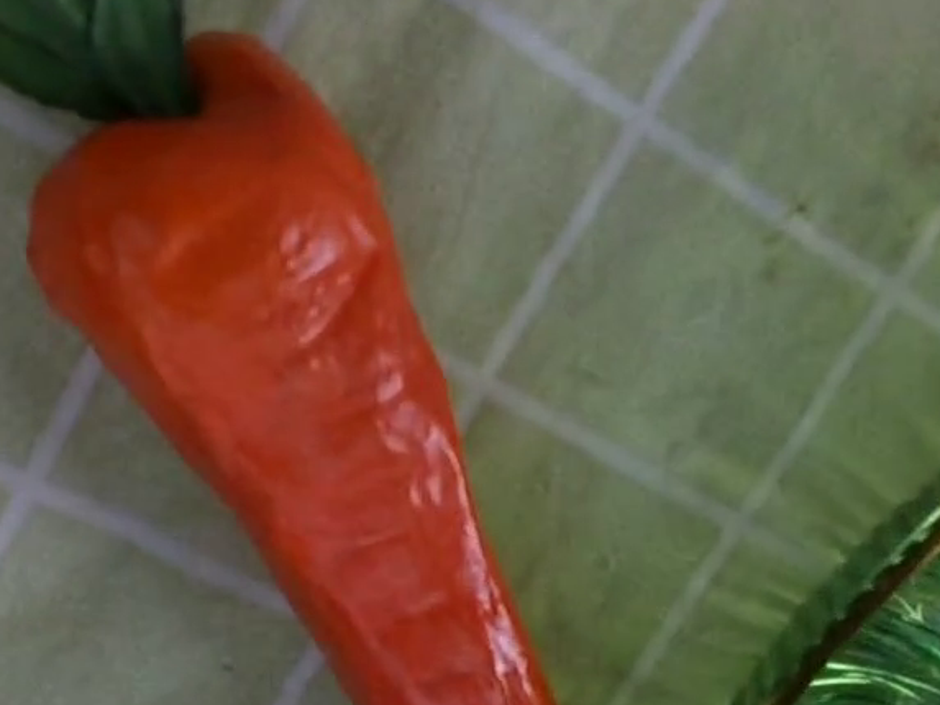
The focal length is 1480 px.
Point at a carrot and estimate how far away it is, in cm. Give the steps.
Position in the image: (210, 250)
Endpoints: (161, 428), (398, 257)
Size in the image = √((398 - 161)² + (428 - 257)²) = 292 px
True size ≈ 3.2 cm
Distance = focal length · true size / size in the image = 1480 · 3.2 / 292 = 16.2 cm
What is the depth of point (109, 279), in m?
0.149
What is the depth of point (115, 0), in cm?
16.8
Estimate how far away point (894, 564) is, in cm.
20.3
